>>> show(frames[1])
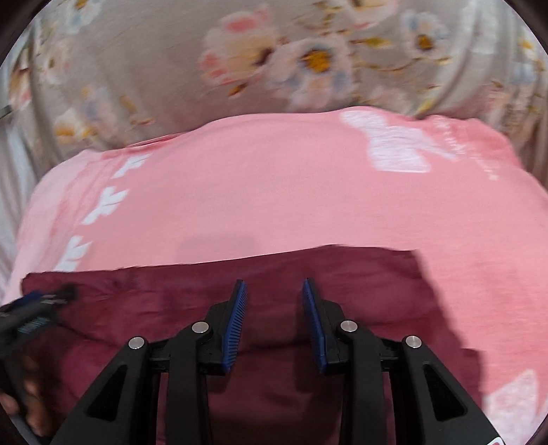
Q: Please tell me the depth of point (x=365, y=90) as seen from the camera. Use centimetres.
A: 45.3cm.
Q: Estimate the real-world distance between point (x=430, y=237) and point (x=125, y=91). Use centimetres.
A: 67.6cm.
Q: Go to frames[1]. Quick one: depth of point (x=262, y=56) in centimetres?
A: 37.5cm.
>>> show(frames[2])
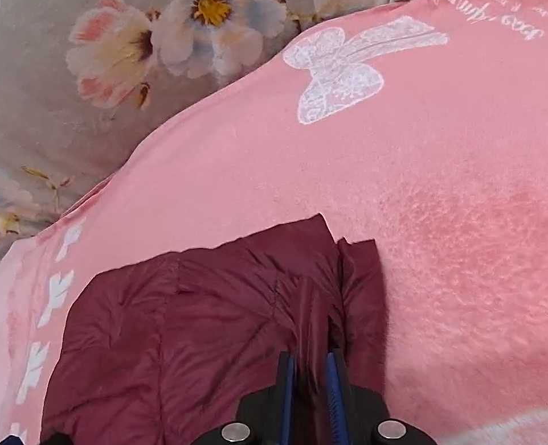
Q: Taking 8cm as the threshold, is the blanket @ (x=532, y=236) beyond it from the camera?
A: Yes.
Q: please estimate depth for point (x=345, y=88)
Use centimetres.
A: 38.2cm.
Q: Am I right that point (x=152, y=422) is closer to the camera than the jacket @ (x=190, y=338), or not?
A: Yes.
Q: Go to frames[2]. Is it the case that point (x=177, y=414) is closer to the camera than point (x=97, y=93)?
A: Yes.
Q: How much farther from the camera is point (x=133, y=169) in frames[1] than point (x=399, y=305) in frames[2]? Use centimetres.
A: 26.3cm.
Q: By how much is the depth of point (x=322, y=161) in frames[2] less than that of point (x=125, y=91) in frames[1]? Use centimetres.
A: 6.5cm.
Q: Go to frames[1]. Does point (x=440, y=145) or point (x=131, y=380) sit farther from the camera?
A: Point (x=440, y=145).
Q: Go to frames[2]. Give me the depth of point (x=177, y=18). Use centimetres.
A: 50.0cm.
